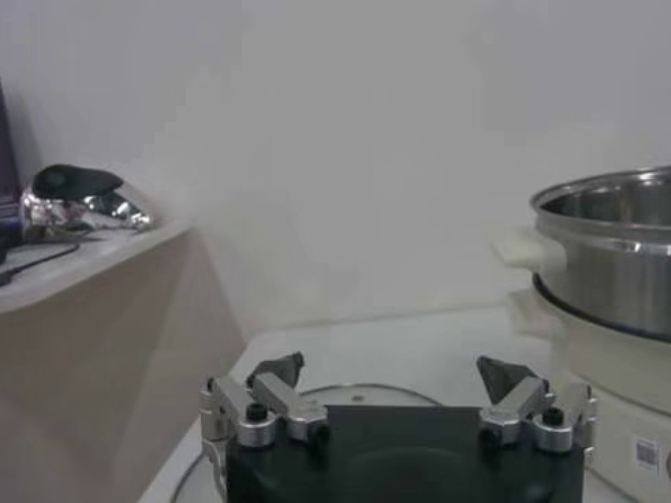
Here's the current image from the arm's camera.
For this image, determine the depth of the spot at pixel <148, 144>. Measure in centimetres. 70.0 centimeters
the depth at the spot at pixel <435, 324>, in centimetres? 65.7 centimeters
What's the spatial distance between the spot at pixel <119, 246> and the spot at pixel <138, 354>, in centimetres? 27.6 centimeters
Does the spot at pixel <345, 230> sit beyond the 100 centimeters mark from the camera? no
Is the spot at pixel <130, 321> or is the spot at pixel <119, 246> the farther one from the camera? the spot at pixel <130, 321>
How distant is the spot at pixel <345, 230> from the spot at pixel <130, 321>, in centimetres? 38.7 centimeters
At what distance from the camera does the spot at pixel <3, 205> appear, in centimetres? 72.1 centimeters
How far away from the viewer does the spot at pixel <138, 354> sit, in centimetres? 77.6 centimeters
